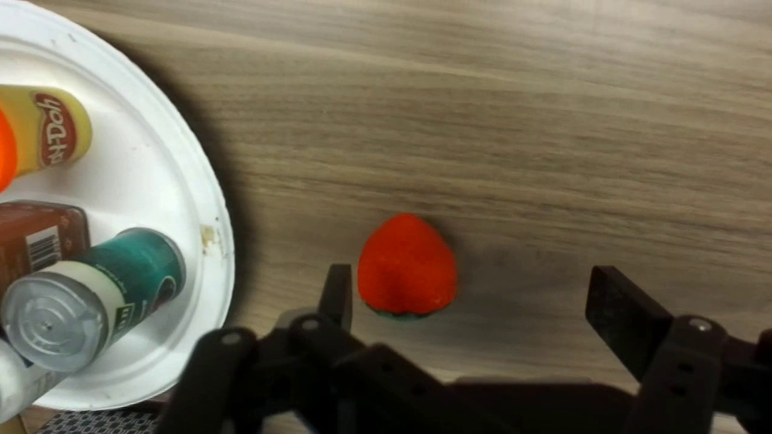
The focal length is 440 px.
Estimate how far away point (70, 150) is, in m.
0.216
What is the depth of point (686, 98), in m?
0.192
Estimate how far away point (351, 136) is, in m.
0.213
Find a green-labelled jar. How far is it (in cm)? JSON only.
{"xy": [139, 270], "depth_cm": 21.2}
